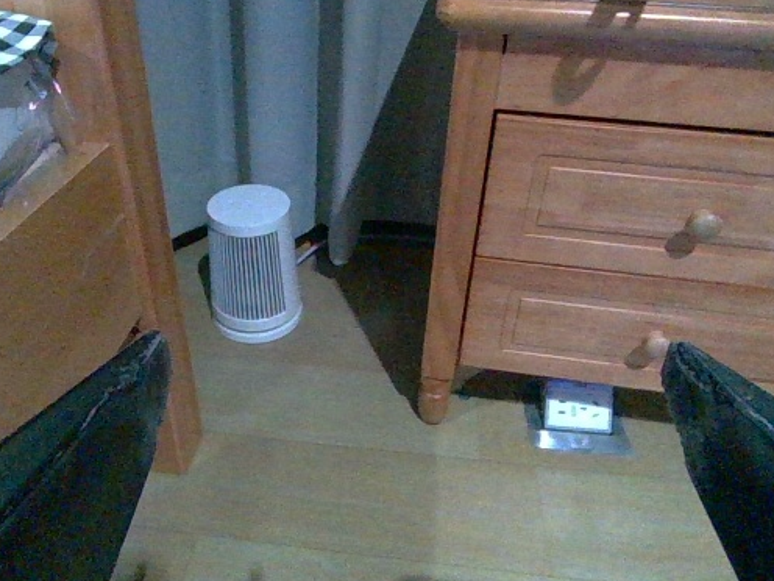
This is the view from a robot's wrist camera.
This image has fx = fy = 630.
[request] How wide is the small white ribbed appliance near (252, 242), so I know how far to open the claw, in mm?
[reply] 113
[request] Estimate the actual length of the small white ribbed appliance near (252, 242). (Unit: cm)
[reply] 22.4
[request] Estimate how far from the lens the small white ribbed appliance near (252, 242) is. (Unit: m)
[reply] 0.817
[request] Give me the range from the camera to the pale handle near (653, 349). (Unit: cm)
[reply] 62.0
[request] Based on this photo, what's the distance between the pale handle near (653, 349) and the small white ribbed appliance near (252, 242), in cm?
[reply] 48.8
